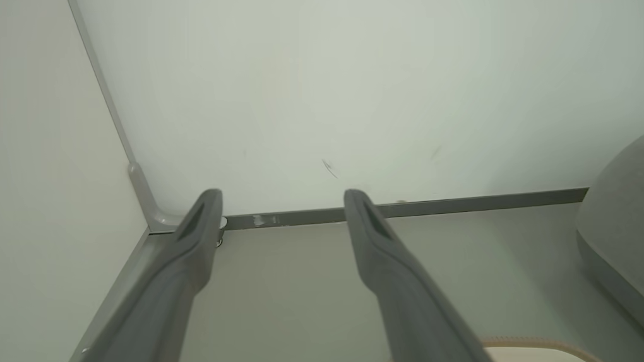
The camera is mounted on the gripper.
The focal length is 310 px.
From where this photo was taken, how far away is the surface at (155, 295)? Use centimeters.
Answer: Depth: 6.5 cm.
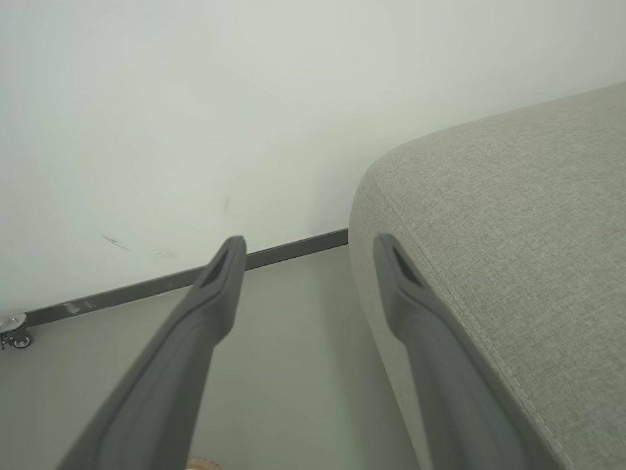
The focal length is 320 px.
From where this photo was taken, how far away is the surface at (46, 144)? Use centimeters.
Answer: Depth: 52.9 cm.
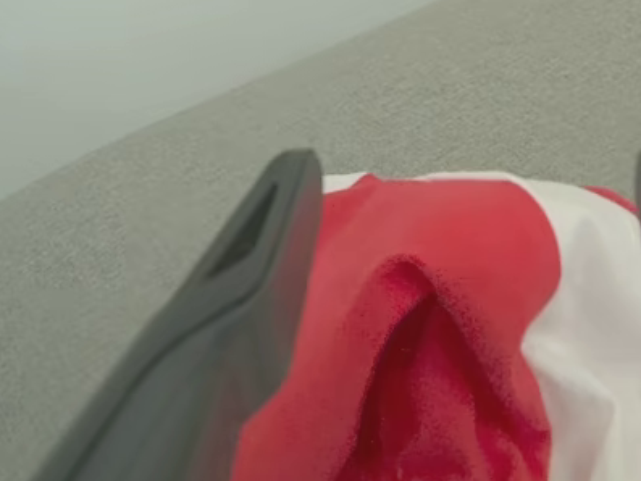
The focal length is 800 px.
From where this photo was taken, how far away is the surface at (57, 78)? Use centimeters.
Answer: Depth: 68.1 cm.
